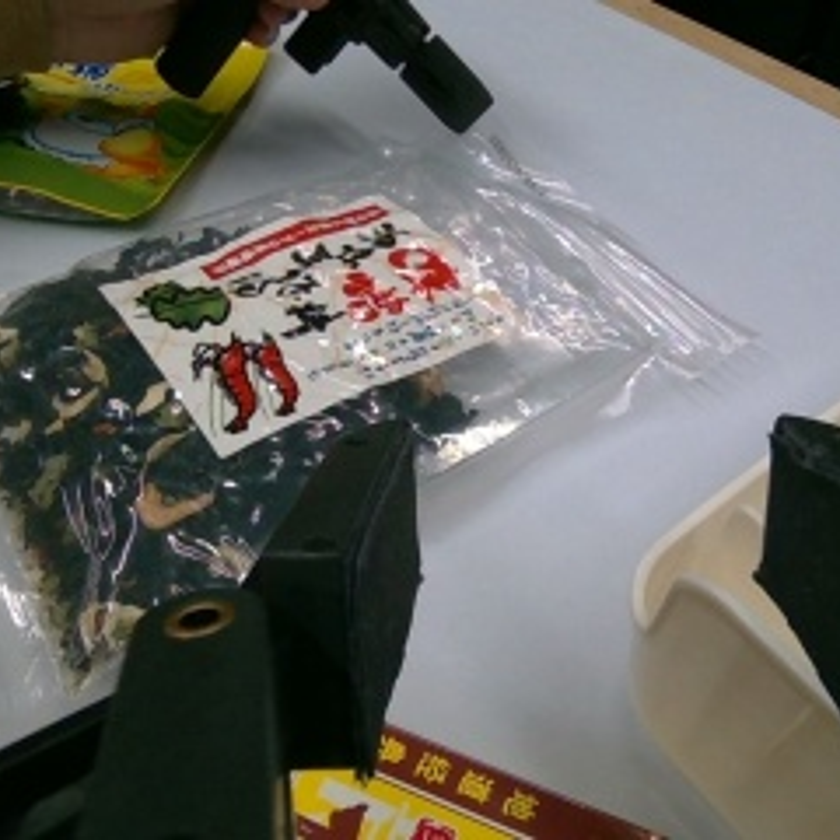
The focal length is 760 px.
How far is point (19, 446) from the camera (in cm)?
24.0
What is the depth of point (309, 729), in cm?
7.3
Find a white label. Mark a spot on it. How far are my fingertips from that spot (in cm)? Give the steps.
Where the fingertips would meet: pixel (587, 464), depth ≈ 11.2 cm
White label: pixel (341, 299), depth ≈ 28.3 cm
Ahead = object depth − fingertip depth = 28.3 − 11.2 = 17.1 cm
Right of the fingertips ≈ -7.8 cm
Down from the fingertips ≈ -5.1 cm
Total distance = √(ahead² + right² + down²) = √(17.1² + (-7.8)² + (-5.1)²) = 19.5 cm
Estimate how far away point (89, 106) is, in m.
0.374
